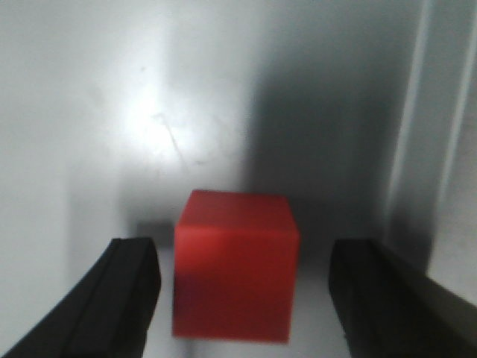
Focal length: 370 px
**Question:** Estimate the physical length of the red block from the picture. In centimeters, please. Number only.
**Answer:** 4.8

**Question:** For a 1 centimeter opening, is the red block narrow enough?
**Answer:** nope

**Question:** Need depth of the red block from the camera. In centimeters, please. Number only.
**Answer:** 10.1

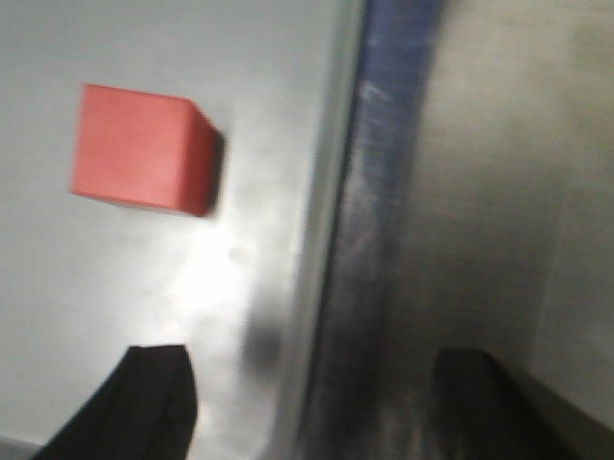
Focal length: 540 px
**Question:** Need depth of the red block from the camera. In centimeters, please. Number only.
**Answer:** 16.6

